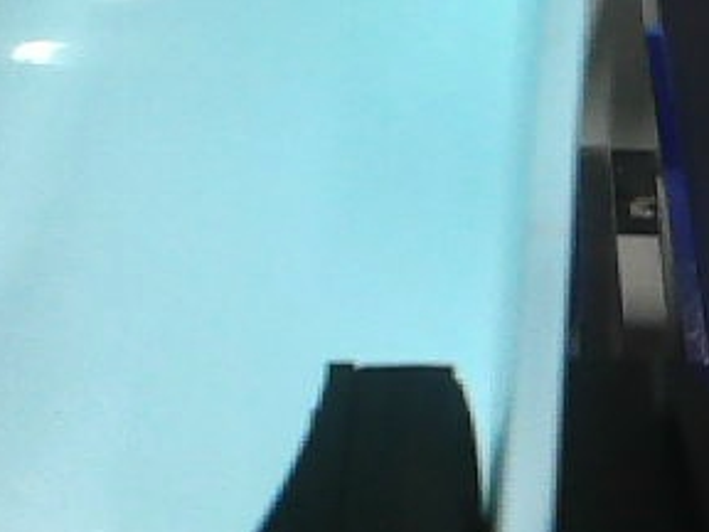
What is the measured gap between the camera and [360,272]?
215 mm

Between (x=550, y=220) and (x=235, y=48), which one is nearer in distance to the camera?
(x=550, y=220)

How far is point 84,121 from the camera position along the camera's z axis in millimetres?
225

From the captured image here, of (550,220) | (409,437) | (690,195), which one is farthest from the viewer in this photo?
(690,195)

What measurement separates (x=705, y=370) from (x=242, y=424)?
16.6cm

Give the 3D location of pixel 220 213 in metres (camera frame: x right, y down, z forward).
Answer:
(-0.023, -0.010, 0.219)

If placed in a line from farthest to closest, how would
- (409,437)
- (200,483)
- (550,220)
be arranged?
(200,483)
(550,220)
(409,437)

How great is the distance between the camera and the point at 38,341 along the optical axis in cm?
21.6

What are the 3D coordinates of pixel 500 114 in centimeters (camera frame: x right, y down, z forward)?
(3.0, -3.1, 24.7)

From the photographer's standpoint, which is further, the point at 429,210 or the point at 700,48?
the point at 700,48

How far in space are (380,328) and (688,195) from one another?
209 millimetres

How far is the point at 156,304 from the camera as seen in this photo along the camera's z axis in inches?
8.56

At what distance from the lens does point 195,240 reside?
21.9 centimetres

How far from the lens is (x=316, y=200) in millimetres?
217

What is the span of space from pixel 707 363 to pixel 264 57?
17.9 centimetres

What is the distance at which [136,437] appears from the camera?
21.2cm

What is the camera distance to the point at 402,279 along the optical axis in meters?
0.217

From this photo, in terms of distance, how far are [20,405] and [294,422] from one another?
4.5 cm

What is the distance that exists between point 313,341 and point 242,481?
1.01 inches

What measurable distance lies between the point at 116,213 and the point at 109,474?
44 mm

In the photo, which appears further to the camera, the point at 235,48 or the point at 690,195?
the point at 690,195

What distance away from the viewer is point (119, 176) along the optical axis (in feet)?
0.731

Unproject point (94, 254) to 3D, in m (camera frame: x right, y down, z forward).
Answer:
(-0.045, -0.002, 0.220)
